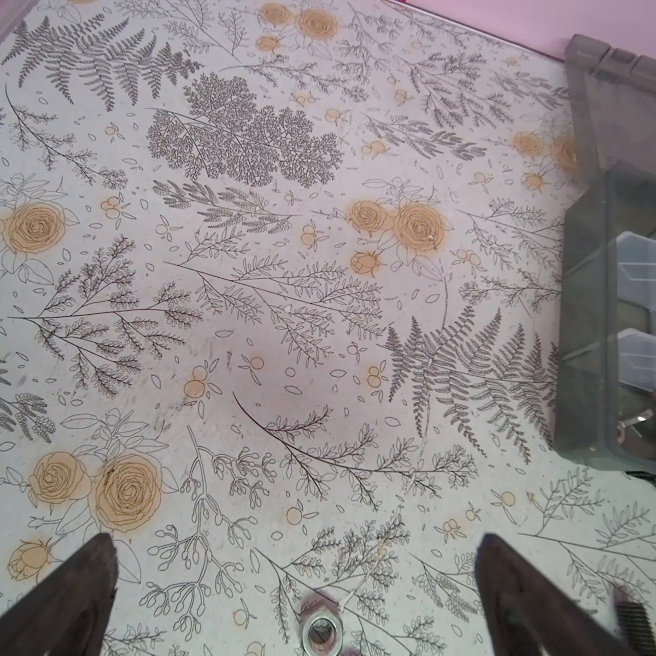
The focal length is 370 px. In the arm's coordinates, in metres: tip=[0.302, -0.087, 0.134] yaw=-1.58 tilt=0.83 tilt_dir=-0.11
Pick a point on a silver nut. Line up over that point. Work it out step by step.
Silver nut: pixel (320, 630)
Spot straight below the gripper: (271, 521)
Offset right in the picture ≈ 0.027 m
Offset up in the picture ≈ -0.052 m
Picture right, in the arm's axes = (cos(yaw), sin(yaw)) = (cos(-1.58), sin(-1.58)) = (-0.009, -1.000)
Picture up, in the arm's axes = (-sin(yaw), cos(yaw)) = (1.000, -0.009)
Move = offset right × picture right + offset up × picture up = 0.027 × (-0.009, -1.000) + (-0.052) × (1.000, -0.009) = (-0.052, -0.027) m
Goal = tip + move = (0.302, -0.087) + (-0.052, -0.027) = (0.250, -0.114) m
Distance to move = √((-0.052)² + (-0.027)²) = 0.059 m
Lined up before moving (within 0.02 m)? 0.059 ≥ 0.02, so no
